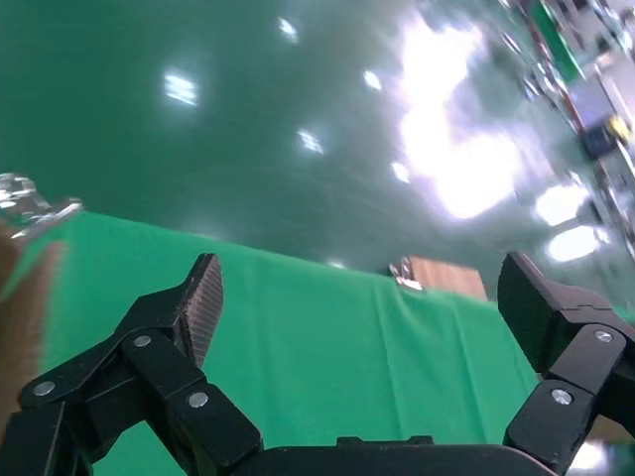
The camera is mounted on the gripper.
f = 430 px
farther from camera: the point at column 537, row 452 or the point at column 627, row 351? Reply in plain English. the point at column 627, row 351
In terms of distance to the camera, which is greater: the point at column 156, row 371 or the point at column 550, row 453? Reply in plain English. The point at column 156, row 371, I'd say.
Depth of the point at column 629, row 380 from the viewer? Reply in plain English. I'd say 96 mm.
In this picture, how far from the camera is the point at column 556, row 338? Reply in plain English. The point at column 556, row 338 sits about 118 mm away.
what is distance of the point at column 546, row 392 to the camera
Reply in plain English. The point at column 546, row 392 sits about 84 mm away.
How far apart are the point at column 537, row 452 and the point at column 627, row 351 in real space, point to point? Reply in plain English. My estimate is 50 mm.
